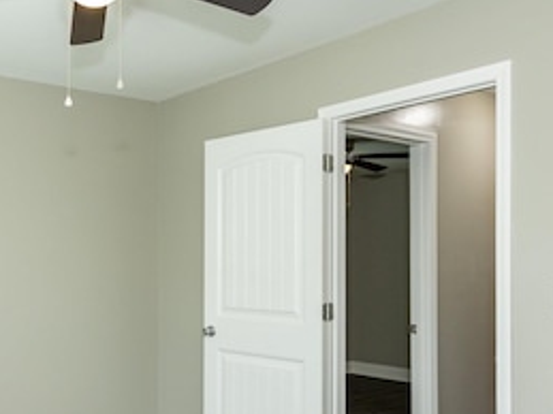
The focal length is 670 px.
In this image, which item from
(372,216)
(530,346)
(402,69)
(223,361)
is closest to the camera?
(530,346)

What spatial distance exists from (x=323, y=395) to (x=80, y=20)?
2.20 meters

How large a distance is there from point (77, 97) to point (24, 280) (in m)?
1.24

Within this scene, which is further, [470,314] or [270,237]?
[470,314]

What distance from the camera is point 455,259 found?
4.59 metres

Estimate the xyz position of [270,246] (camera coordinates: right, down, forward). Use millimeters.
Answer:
(-52, 225, 3785)

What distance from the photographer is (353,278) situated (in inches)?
357

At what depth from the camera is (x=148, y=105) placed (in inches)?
184

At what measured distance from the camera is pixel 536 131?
2917mm

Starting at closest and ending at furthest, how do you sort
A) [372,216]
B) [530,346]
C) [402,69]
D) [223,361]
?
[530,346]
[402,69]
[223,361]
[372,216]

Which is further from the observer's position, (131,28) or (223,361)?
(223,361)

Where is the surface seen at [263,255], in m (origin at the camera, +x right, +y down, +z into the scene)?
(-0.09, 0.27, 3.81)

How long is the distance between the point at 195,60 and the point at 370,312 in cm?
556

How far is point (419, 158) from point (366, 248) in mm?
4654

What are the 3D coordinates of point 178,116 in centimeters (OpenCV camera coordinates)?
(-68, -60, 456)

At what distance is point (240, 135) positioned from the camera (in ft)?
13.2

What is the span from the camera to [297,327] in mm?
3622

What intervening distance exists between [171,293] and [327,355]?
4.45 feet

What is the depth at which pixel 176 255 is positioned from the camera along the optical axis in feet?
14.7

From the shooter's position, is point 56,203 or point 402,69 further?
point 56,203

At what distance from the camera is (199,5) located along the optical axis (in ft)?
10.1

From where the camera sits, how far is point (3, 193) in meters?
3.81

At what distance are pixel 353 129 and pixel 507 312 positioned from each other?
1.39 meters
